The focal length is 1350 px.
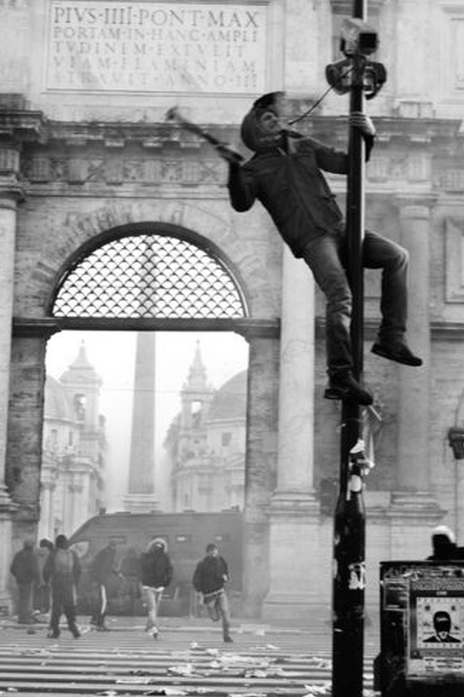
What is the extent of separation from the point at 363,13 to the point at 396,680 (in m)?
5.41

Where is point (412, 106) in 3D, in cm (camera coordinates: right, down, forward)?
(382, -514, 2889)

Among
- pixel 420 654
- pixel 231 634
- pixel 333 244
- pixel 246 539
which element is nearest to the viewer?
pixel 333 244

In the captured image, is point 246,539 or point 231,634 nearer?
point 231,634

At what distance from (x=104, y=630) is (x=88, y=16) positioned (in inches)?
538

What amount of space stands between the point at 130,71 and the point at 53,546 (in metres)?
10.7

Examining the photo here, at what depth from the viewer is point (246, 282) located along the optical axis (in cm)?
2895

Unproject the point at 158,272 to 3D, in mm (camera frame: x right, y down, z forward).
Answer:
(-1629, -1676, 30079)

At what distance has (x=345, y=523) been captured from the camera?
7352 mm

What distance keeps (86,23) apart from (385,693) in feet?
71.5

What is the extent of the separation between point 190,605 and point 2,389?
733cm

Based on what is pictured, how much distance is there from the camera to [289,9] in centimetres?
2928

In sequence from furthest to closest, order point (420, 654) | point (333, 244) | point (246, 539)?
point (246, 539) → point (420, 654) → point (333, 244)

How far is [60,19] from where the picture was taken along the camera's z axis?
29.7 metres

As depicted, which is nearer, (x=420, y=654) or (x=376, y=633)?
(x=420, y=654)

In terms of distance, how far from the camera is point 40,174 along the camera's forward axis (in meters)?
29.3

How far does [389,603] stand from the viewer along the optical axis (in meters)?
10.9

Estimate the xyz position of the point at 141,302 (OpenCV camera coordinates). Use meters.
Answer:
(-2.02, -1.02, 30.17)

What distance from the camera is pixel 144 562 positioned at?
22430 millimetres

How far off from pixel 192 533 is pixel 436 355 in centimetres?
1162

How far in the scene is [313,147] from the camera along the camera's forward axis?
26.8ft

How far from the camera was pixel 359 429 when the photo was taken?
24.4 ft

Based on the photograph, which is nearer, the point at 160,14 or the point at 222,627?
the point at 222,627
